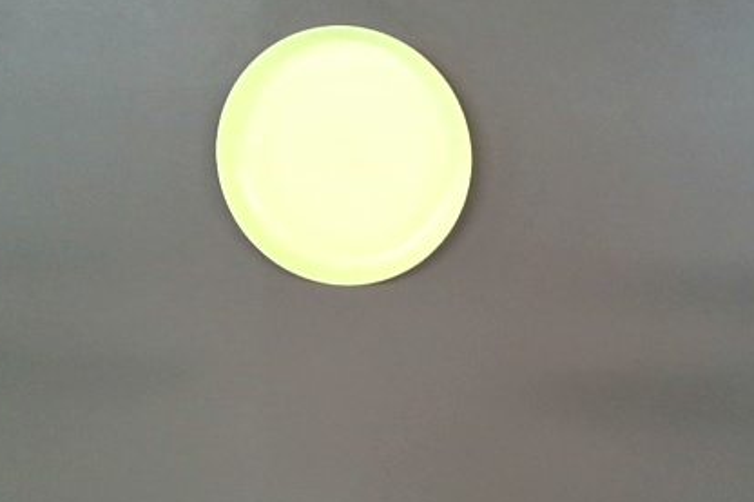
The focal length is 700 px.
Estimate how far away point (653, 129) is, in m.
0.517
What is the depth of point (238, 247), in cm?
54.3
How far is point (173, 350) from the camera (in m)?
0.567
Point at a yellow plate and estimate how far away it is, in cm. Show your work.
Pixel: (341, 144)
Edges: (343, 26), (343, 283)
Span in the image = 283 − 26 = 257 px
True span ≈ 18.6 cm
Distance = focal length × true span ÷ span in the image = 700 × 18.6 ÷ 257 = 50.7 cm
